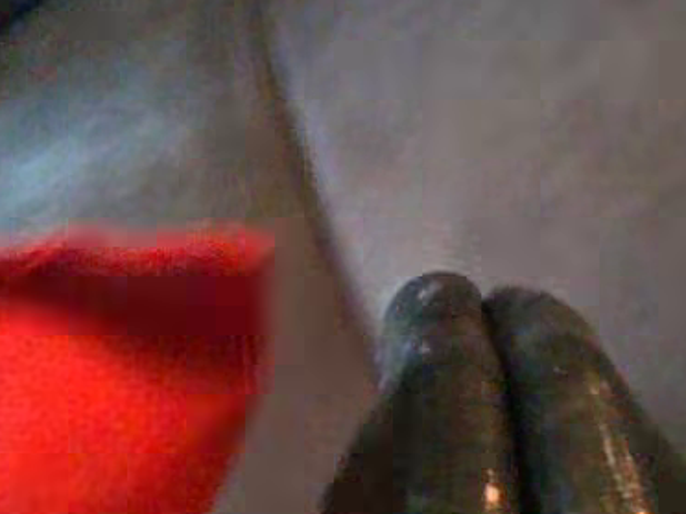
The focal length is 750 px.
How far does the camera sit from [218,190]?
0.424 metres

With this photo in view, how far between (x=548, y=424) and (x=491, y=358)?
0.012 metres

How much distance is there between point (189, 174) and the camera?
0.438 meters

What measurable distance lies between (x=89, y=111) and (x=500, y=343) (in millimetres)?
480

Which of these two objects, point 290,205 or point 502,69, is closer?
point 502,69

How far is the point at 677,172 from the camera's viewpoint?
0.911 ft

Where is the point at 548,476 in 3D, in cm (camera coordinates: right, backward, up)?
(1.7, -5.8, -1.8)

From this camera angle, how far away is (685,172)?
0.276 meters

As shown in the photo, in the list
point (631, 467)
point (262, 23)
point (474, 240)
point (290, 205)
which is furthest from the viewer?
point (262, 23)

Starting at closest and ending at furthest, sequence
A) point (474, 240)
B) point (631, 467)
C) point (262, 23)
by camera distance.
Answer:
1. point (631, 467)
2. point (474, 240)
3. point (262, 23)

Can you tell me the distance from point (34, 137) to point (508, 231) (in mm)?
361

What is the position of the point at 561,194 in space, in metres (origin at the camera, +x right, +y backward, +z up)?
(0.091, -0.304, 0.026)

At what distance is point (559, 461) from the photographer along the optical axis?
2.30 inches

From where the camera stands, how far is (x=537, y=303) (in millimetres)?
85

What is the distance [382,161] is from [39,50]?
0.334 metres

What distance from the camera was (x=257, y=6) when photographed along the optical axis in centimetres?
47.8

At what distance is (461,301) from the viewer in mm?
86

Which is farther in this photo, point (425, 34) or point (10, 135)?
point (10, 135)

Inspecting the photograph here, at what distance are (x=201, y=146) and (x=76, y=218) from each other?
0.094 meters

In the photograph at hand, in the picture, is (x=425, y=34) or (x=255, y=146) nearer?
(x=425, y=34)

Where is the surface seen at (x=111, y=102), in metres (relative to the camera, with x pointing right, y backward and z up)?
(-0.148, -0.500, 0.099)

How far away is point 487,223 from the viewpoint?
0.323m

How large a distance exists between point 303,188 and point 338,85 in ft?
0.190
